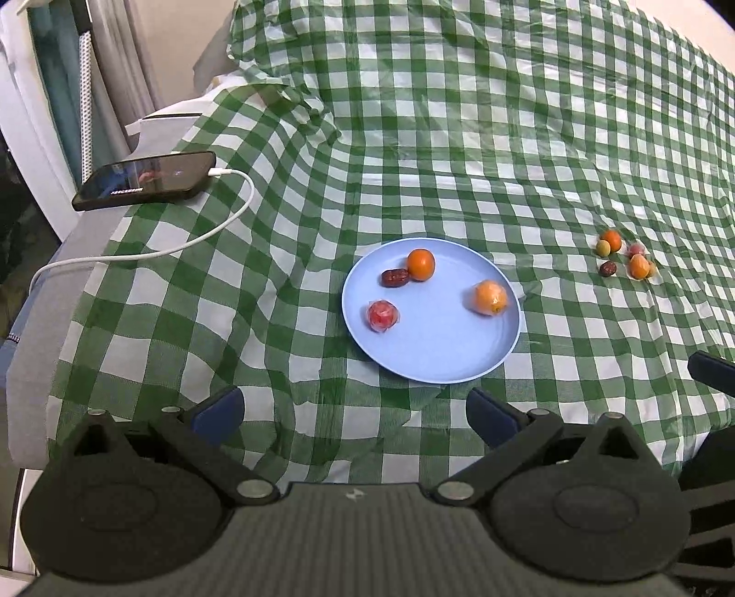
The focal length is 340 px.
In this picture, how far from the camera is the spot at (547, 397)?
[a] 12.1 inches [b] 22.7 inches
a
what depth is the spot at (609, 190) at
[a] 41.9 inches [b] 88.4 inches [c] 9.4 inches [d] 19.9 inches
d
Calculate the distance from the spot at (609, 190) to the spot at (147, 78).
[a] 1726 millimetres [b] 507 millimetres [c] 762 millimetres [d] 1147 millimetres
d
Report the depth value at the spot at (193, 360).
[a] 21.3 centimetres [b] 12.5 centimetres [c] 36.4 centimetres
a
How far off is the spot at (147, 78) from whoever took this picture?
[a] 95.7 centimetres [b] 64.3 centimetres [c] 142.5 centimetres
b
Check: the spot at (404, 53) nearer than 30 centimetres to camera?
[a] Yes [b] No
b
